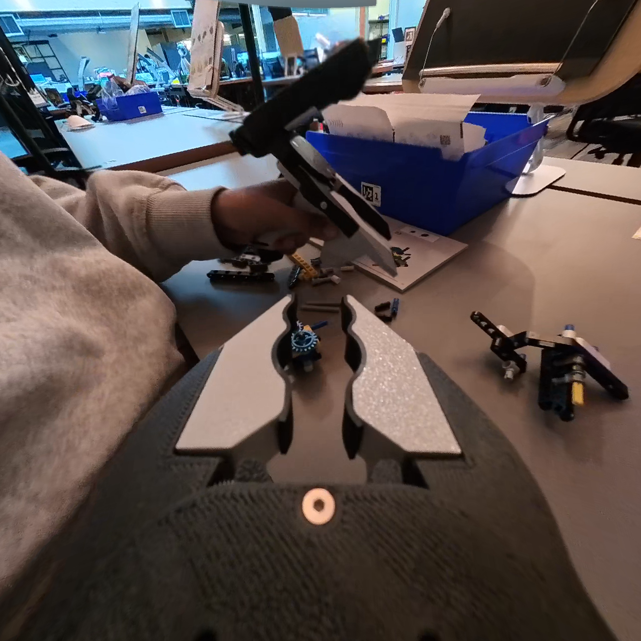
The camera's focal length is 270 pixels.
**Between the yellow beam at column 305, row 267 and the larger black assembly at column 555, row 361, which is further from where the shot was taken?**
the yellow beam

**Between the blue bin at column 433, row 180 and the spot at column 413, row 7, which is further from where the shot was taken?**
the spot at column 413, row 7

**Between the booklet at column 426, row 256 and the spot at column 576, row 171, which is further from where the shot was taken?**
the spot at column 576, row 171

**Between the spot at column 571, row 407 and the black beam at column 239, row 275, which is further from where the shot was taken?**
the black beam at column 239, row 275

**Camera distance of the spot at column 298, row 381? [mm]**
219 mm

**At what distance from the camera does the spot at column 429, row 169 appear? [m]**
0.32 m

